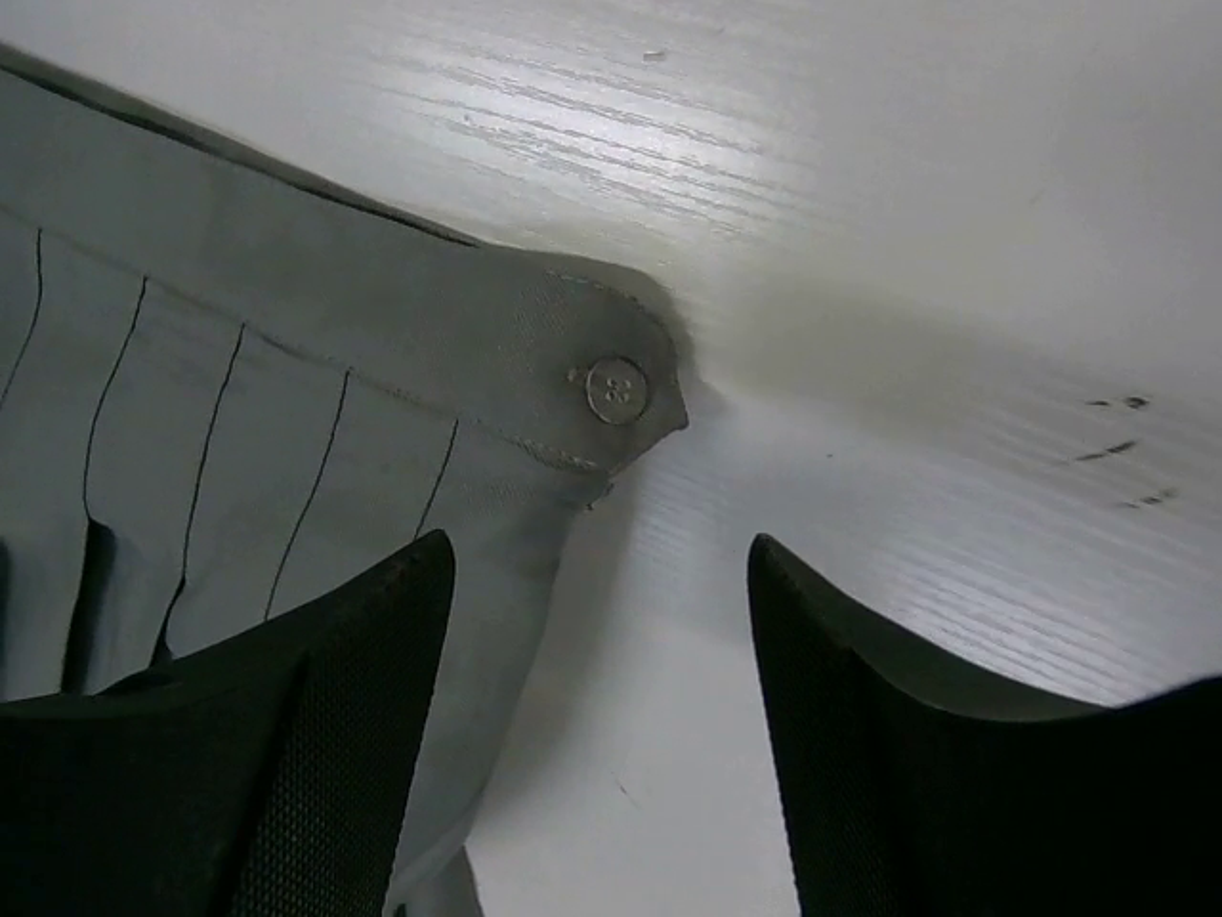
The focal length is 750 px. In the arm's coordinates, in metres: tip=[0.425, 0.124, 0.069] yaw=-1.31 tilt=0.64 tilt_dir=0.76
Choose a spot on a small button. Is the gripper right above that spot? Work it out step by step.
Small button: at (617, 386)
Going straight down, the gripper lands at: (672, 468)
Offset right in the picture ≈ -0.011 m
Offset up in the picture ≈ 0.022 m
Picture right, in the arm's axes = (cos(yaw), sin(yaw)) = (cos(-1.31), sin(-1.31)) = (0.258, -0.966)
Picture up, in the arm's axes = (-sin(yaw), cos(yaw)) = (0.966, 0.258)
Move = offset right · picture right + offset up · picture up = -0.011 · (0.258, -0.966) + 0.022 · (0.966, 0.258) = (0.018, 0.016) m
Target = tip + move = (0.425, 0.124) + (0.018, 0.016) = (0.443, 0.140) m
Distance to move = √(0.018² + 0.016²) = 0.024 m
Lined up (within 0.02 m)? 0.024 ≥ 0.02, so no
